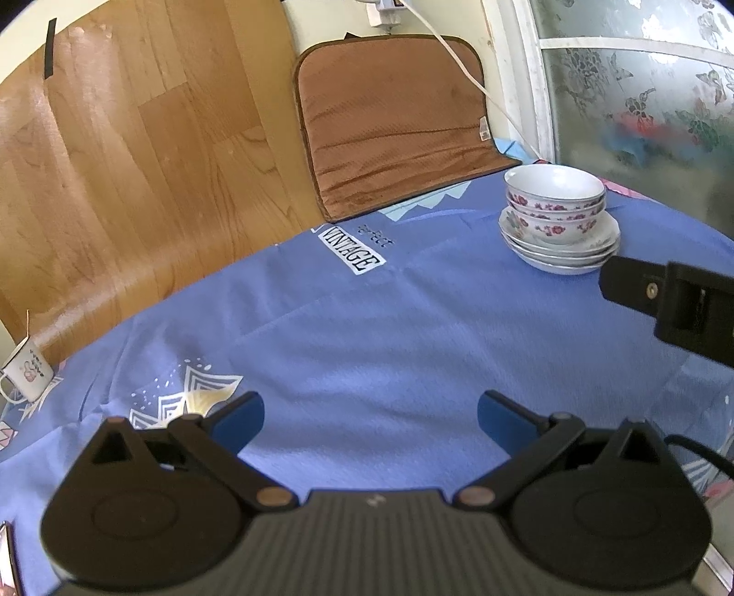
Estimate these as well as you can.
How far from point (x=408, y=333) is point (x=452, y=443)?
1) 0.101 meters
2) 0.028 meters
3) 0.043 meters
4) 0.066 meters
1)
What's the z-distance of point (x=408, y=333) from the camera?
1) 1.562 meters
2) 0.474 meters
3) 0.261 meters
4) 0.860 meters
3)
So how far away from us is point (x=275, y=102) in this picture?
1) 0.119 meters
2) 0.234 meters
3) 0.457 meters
3)
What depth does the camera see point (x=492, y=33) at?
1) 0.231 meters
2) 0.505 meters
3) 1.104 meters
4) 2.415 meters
2)
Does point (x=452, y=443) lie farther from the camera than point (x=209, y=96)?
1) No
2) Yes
1)
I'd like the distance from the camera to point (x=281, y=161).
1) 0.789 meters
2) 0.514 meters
2)
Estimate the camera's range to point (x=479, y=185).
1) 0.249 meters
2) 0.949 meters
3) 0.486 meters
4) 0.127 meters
3)
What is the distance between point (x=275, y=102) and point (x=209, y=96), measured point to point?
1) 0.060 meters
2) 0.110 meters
2)
